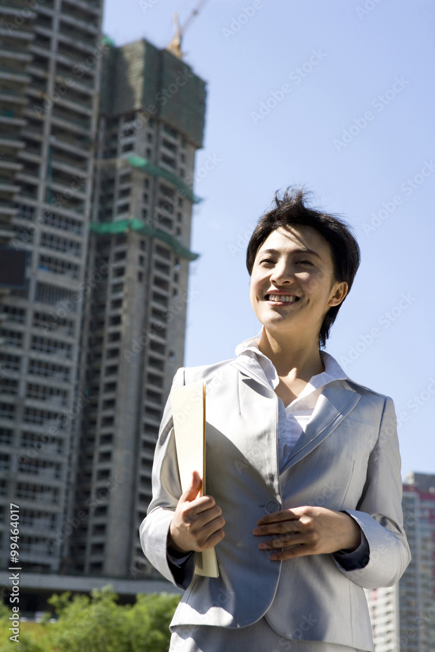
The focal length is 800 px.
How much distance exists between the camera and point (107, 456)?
62469 mm

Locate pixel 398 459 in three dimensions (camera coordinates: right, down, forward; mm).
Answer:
(536, 396, 2377)

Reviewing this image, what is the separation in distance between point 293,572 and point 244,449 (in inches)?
13.9

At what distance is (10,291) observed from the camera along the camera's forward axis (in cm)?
5988

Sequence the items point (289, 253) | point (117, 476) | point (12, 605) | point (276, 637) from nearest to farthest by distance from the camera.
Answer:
1. point (276, 637)
2. point (289, 253)
3. point (12, 605)
4. point (117, 476)

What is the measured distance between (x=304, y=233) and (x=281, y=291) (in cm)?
22

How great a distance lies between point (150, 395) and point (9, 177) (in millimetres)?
20474

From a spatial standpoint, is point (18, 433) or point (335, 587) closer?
point (335, 587)

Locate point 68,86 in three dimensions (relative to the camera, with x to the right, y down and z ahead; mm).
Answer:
(-12381, -19869, 66688)

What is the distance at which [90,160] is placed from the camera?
67250 millimetres

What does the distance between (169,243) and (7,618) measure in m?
41.5

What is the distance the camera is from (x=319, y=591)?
2.09 meters

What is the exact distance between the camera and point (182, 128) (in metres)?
72.9

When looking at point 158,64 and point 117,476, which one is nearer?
point 117,476

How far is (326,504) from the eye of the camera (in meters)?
2.20

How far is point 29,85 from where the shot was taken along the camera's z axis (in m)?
65.9

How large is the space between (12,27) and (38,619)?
44.1 m

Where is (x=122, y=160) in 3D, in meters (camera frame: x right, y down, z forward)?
(-8.31, -14.53, 70.69)

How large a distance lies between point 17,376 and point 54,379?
2773 mm

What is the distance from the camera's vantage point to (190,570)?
7.37ft

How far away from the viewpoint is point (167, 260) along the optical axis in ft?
230

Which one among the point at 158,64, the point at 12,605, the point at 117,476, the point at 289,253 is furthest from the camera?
the point at 158,64
